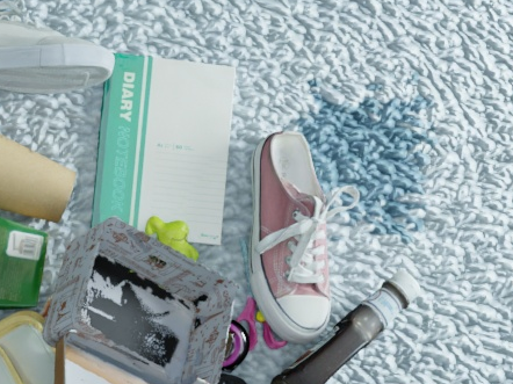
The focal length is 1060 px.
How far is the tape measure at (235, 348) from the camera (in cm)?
116.9
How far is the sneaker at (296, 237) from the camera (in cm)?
116.7
